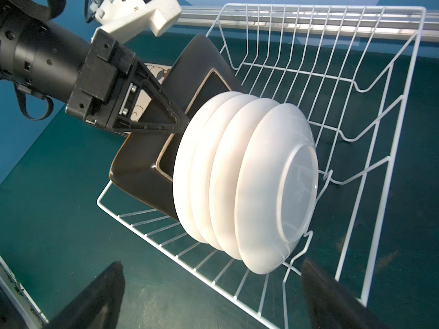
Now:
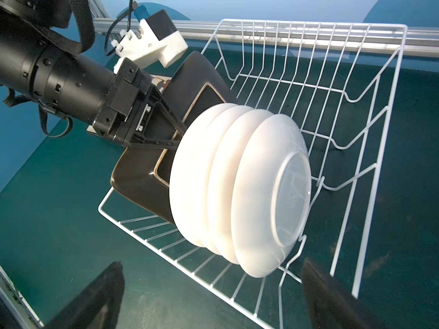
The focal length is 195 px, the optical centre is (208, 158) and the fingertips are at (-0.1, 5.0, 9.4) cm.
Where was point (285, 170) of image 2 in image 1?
[292, 163]
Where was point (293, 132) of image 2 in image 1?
[300, 123]
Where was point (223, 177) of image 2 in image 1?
[227, 171]
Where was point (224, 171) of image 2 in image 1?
[227, 165]
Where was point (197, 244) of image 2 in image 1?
[199, 239]
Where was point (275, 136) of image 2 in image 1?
[281, 127]
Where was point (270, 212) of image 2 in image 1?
[276, 208]
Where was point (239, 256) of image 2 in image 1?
[242, 253]
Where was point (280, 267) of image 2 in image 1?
[285, 263]
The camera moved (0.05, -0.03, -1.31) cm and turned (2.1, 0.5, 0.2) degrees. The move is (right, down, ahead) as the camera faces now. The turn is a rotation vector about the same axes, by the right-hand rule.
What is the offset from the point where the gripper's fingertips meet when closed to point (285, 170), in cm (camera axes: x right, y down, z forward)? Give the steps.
Same point in image 1: (292, 163)
Lens distortion: small
Corrected for the turn = (292, 163) rotated by (-2.1, -0.5, -0.2) degrees = (290, 170)
Shift in x = 290 - 285 = 5 px, too small to triangulate
Estimated depth ≈ 22.1 cm
Right of the camera = (x - centre x) * depth / focal length = (285 - 208) * 22.1 / 195 = 8.7 cm
Down from the camera = (y - centre y) * depth / focal length = (170 - 158) * 22.1 / 195 = 1.4 cm
Offset = (right, down, depth) - fingertips = (8.7, 1.4, 22.1) - (-0.1, 5.0, 9.4) = (8.8, -3.6, 12.7) cm
Would the fingertips close on that exact spot? no
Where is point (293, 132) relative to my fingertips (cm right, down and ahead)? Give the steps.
Same point in image 1: (300, 123)
Lens distortion: small
Corrected for the turn = (300, 123) rotated by (-2.1, -0.5, -0.2) degrees = (297, 130)
Shift in x = 297 - 293 = 4 px, too small to triangulate
Estimated depth ≈ 24.9 cm
Right of the camera ≈ 10.9 cm
Down from the camera ≈ -3.0 cm
Offset = (right, down, depth) - fingertips = (10.9, -3.0, 24.9) - (-0.1, 5.0, 9.4) = (11.0, -8.0, 15.5) cm
Would the fingertips close on that exact spot? no
